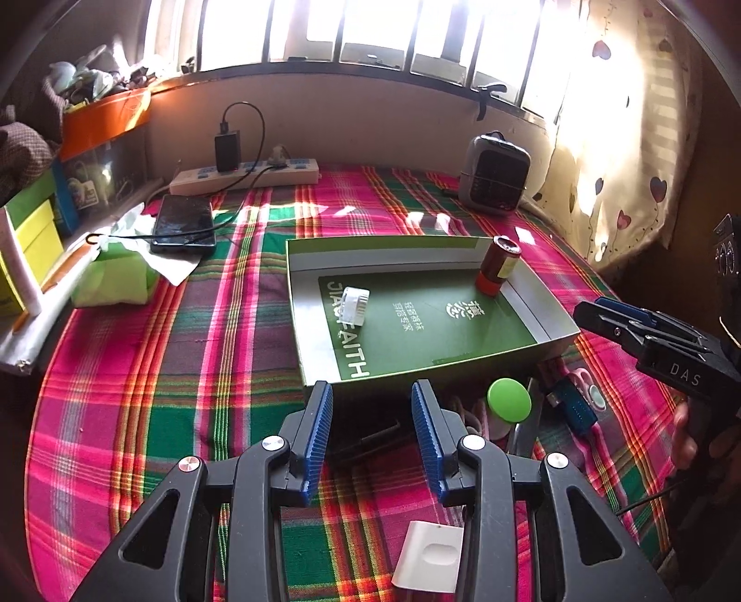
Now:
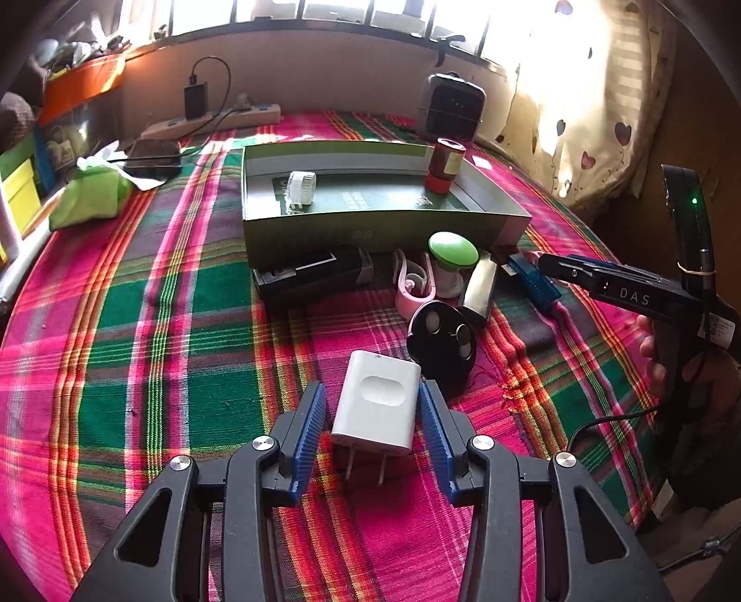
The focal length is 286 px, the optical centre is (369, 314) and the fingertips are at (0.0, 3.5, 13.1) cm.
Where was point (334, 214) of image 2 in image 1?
[395, 376]
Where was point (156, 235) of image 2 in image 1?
[195, 345]
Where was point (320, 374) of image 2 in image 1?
[383, 529]
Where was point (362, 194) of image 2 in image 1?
[415, 305]
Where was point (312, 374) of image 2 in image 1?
[376, 529]
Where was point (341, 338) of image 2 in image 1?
[401, 494]
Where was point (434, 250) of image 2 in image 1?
[492, 406]
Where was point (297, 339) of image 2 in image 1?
[360, 496]
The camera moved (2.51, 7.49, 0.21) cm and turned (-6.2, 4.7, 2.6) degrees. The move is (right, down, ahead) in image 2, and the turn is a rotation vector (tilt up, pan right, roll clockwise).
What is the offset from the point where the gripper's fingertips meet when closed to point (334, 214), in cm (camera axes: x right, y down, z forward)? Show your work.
In image 1: (395, 376)
Lens distortion: small
Without the rotation = (395, 376) rotated by (6.2, -4.7, -2.6) degrees = (373, 343)
Shift in y = 343 - 214 = 129 px
Pixels from centre = 343 - 314 = 29 px
Depth = (focal length * move down - pixels from centre * move ahead) / shift = (286 * 7.49 - 29 * 0.21) / 129 = (2142.14 - 6.09) / 129 = 2136.05 / 129 = 16.6 cm
Right of the camera ≈ -2.1 cm
Down from the camera ≈ -6.1 cm
Offset = (right, down, depth) - fingertips = (-2.1, -6.1, 16.6) - (0.0, 3.5, 13.1) = (-2.1, -9.6, 3.5) cm
Between the fingers? no
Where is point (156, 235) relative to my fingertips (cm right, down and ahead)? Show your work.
In image 1: (195, 345)
Lens distortion: too large to triangulate
Depth by eye ≈ 17.9 cm
Right of the camera ≈ -17.4 cm
Down from the camera ≈ -6.5 cm
Offset = (right, down, depth) - fingertips = (-17.4, -6.5, 17.9) - (0.0, 3.5, 13.1) = (-17.4, -10.0, 4.8) cm
Between the fingers? no
